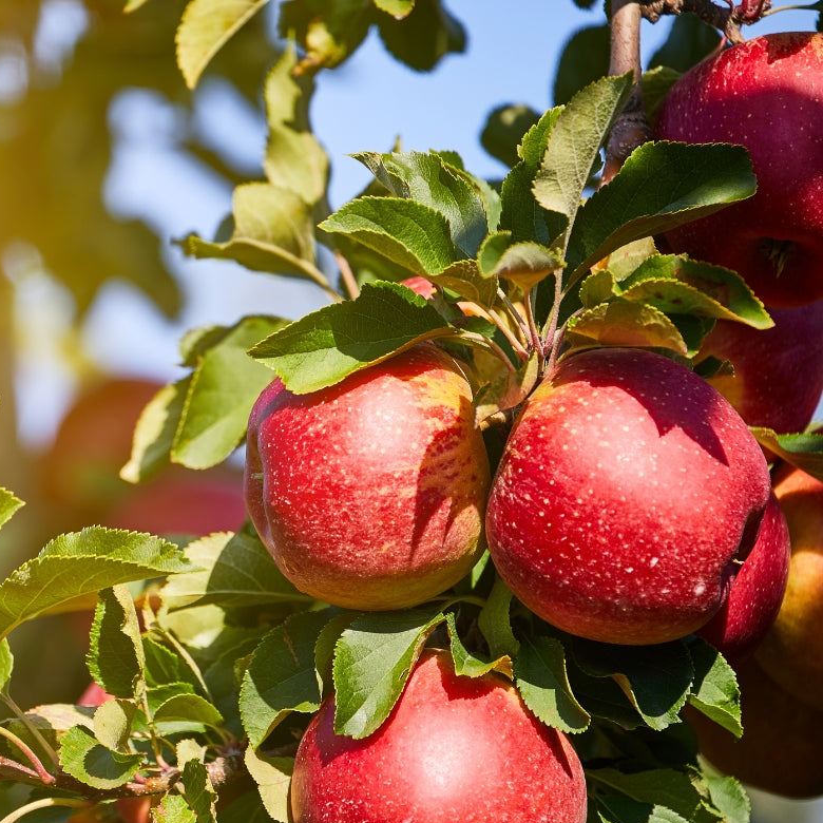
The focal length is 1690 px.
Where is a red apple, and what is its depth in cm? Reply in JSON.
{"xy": [439, 809], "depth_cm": 45.0}
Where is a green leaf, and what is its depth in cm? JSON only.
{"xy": [74, 574], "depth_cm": 44.5}
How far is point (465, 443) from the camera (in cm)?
46.3
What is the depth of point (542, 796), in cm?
45.4
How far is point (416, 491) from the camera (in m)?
0.455
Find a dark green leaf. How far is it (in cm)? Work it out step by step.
Position in the image: (349, 337)
Edges: (267, 364), (432, 307)
Size in the image = √((432 - 267)² + (364 - 307)²) = 175 px
Physical size ≈ 4.7 cm
Depth = focal length · physical size / size in the image = 1690 · 4.7 / 175 = 45.4 cm
